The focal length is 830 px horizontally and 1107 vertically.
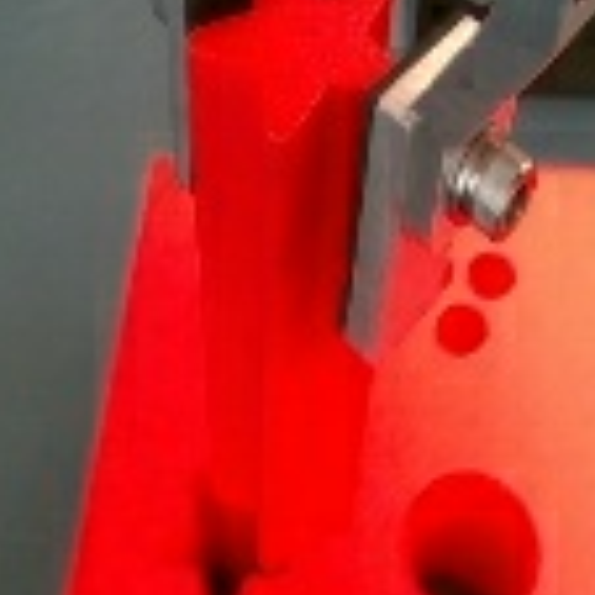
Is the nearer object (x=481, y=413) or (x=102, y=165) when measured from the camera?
(x=481, y=413)

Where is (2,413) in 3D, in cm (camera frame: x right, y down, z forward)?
(-11.2, 3.3, 30.6)

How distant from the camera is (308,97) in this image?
12.0 centimetres

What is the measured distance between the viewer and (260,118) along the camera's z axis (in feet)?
0.391

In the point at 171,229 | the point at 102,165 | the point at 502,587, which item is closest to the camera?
the point at 502,587

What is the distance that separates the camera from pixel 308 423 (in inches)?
6.20

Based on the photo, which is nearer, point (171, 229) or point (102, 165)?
point (171, 229)

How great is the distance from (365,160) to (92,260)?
0.239 m

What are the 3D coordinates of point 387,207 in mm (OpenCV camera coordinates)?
(12, -9, 118)

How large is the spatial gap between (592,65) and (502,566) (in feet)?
0.668

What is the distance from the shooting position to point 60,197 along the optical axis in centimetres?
36.4

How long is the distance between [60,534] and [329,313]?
174mm

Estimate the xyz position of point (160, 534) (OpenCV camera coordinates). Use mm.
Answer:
(-38, 50, 225)

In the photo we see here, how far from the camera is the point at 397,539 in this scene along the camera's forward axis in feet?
0.732

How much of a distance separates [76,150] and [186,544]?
0.195 m

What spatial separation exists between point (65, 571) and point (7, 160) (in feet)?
0.543

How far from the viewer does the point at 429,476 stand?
233 millimetres

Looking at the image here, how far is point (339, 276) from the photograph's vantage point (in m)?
0.139

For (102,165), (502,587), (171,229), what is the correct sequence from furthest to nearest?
(102,165)
(171,229)
(502,587)

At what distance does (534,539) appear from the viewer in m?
0.225

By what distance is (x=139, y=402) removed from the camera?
247mm

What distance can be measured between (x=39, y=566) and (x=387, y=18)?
201 millimetres
